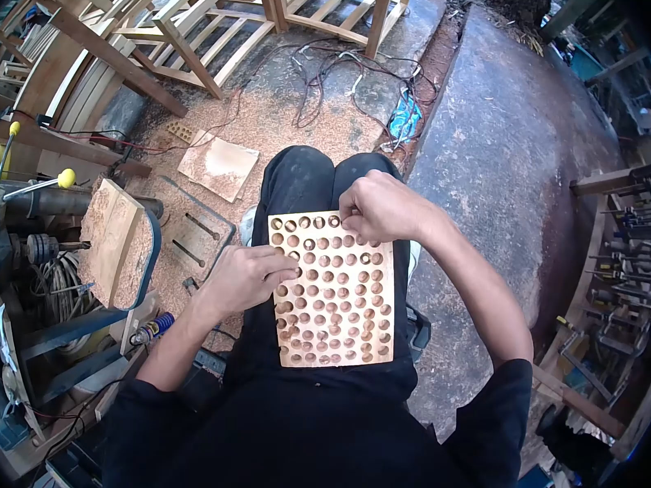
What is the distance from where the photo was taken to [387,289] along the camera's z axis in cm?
35.0

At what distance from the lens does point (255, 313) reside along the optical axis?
1.260 feet

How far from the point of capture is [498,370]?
241 millimetres

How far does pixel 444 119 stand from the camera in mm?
803

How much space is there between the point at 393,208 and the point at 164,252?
0.869m

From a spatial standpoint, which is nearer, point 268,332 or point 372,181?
point 372,181

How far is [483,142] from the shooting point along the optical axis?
2.613 feet

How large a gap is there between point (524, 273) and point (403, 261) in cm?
80.6

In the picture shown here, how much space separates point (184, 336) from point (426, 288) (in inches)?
30.15

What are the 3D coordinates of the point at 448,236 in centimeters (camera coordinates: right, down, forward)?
(12.8, -0.8, 24.0)

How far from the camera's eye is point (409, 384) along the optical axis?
0.382 meters

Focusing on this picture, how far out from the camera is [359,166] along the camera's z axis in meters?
0.375

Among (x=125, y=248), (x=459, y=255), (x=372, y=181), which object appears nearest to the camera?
(x=459, y=255)

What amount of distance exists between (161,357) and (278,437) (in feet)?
0.726

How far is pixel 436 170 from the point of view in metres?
0.809

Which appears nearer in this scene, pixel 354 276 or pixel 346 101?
pixel 354 276

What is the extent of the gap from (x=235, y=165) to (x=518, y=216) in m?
1.104

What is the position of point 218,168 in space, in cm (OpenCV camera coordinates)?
(-36.4, -25.8, 78.2)

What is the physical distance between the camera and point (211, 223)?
0.792m

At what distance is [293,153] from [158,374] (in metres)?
0.396

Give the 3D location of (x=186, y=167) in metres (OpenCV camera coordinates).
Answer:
(-0.501, -0.276, 0.784)

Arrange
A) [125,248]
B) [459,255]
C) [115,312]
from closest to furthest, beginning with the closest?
[459,255], [125,248], [115,312]
